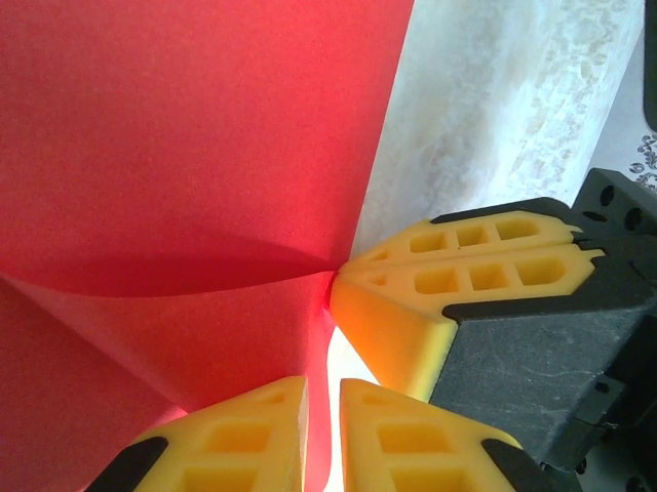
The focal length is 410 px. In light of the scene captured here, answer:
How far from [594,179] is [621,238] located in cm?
3.6

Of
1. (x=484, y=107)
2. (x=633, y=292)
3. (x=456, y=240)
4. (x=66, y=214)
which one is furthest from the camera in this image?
(x=484, y=107)

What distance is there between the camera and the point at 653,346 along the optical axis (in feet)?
0.269

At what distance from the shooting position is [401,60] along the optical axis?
0.355 ft

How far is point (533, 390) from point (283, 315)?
2.28 inches

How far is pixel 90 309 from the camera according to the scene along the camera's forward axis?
0.063 metres

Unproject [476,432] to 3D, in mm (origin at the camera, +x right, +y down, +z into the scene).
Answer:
(26, 30, 66)

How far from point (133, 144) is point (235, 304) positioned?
0.125 ft

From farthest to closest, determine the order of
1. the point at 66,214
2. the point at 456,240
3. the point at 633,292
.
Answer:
the point at 456,240, the point at 633,292, the point at 66,214

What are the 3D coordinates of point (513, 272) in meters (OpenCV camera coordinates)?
(0.044, 0.005, 0.092)

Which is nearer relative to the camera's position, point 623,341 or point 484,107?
point 623,341

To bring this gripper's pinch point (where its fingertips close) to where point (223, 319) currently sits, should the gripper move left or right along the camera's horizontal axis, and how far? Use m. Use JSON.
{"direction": "left", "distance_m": 0.021}

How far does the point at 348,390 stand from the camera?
0.271ft

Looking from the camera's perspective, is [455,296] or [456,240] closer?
[455,296]

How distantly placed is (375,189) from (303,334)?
4.8 cm

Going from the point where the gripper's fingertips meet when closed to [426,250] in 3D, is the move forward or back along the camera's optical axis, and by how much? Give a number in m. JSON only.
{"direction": "forward", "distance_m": 0.023}

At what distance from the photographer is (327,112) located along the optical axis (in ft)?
0.303

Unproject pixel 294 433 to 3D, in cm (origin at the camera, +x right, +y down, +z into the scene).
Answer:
(-0.5, 3.0, 6.7)

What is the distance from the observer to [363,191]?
0.382 ft

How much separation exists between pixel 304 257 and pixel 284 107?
3.8 centimetres

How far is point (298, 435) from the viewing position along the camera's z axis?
69 mm

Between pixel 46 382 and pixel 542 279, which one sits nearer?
pixel 46 382

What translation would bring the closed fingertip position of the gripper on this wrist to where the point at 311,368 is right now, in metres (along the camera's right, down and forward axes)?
(-0.004, 0.001, 0.024)

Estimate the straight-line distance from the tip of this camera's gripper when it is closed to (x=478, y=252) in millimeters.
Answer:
52

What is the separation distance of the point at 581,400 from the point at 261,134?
8.9 centimetres

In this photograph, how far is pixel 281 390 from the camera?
82 mm

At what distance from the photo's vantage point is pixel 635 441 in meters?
0.090
